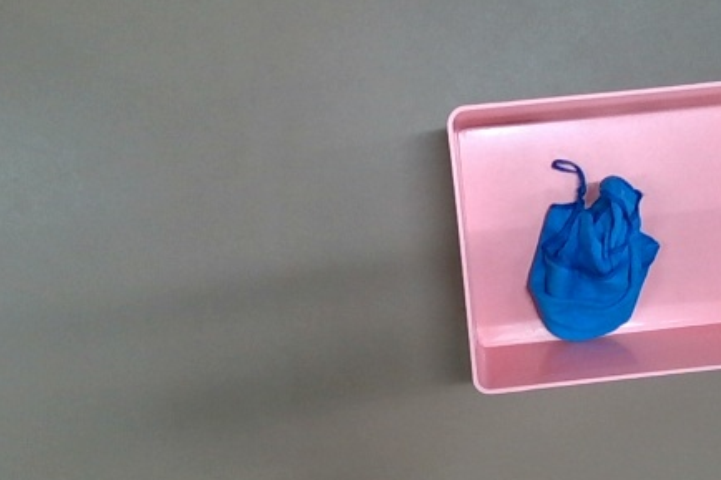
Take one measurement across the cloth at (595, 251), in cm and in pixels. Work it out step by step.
True size ≈ 16.2 cm
Opposite edges: (577, 340), (611, 177)
Size in the image = sqrt((611 - 577)^2 + (340 - 177)^2) = 167 px
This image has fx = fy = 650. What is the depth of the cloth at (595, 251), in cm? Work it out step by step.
Distance from the camera = focal length * true size / size in the image = 650 * 16.2 / 167 = 63.1 cm
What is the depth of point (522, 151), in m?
0.61
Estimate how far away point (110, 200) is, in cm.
61.2
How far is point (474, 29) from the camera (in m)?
0.58
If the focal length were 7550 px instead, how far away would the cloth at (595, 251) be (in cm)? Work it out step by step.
Distance from the camera = focal length * true size / size in the image = 7550 * 16.2 / 167 = 732.4 cm
